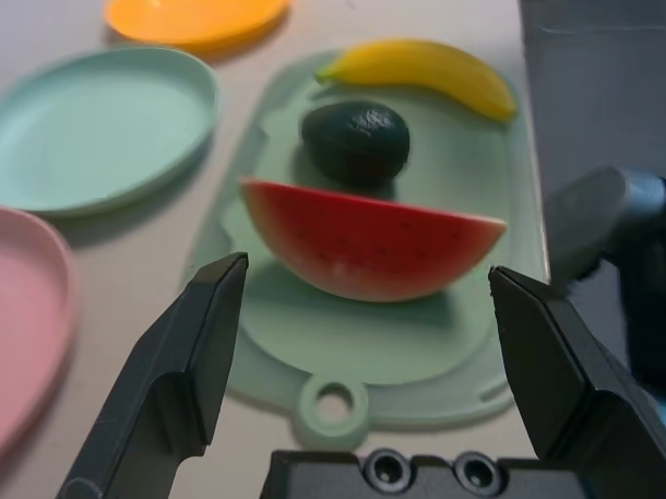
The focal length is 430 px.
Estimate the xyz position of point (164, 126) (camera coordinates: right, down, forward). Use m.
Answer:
(-0.138, -0.101, 0.352)

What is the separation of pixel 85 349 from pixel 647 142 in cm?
155.6

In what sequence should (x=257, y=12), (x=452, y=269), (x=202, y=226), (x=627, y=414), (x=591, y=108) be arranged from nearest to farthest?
(x=627, y=414) < (x=452, y=269) < (x=202, y=226) < (x=257, y=12) < (x=591, y=108)

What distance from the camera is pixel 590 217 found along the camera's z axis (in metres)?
0.449

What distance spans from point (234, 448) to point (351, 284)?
3.85 inches

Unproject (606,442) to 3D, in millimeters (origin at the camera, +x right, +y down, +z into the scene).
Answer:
(51, 36, 79)

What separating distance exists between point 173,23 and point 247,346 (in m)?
0.382

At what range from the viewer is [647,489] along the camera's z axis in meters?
0.069

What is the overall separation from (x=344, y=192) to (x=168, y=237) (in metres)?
0.122

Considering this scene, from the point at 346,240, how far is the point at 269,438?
102 mm

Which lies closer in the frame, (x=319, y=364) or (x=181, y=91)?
(x=319, y=364)

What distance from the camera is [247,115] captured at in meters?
0.359

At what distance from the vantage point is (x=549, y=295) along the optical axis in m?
0.101

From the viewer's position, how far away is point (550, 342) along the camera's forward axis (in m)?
0.092

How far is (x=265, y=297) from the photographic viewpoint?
25.2 centimetres

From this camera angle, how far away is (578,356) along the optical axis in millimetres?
84

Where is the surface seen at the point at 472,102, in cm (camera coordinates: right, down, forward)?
(11.0, -11.6, 34.0)

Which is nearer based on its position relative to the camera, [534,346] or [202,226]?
[534,346]

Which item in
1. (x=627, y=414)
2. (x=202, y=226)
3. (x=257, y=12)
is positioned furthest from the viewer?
(x=257, y=12)

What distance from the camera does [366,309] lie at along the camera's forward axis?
0.241 m

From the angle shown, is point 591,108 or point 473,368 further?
point 591,108

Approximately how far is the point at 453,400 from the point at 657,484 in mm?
147

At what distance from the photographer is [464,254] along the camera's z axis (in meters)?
0.202
